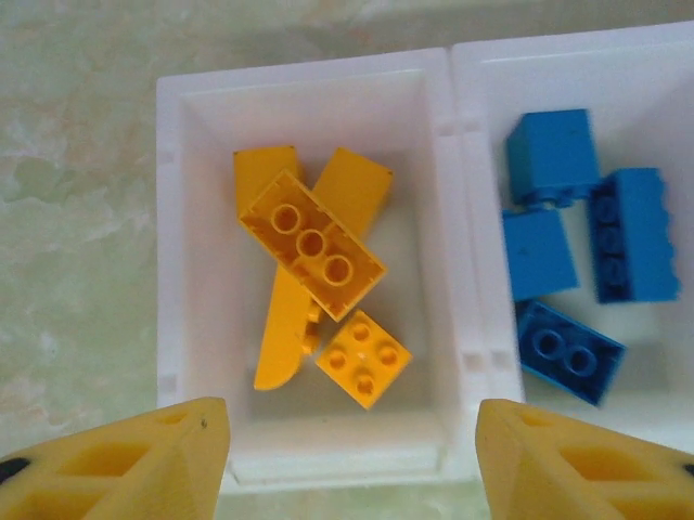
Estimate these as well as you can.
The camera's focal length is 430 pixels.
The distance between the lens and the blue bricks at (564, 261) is twenty centimetres.
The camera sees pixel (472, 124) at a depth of sixteen centimetres.
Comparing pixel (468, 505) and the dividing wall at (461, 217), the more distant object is pixel (468, 505).
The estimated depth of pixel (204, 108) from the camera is eighteen centimetres.
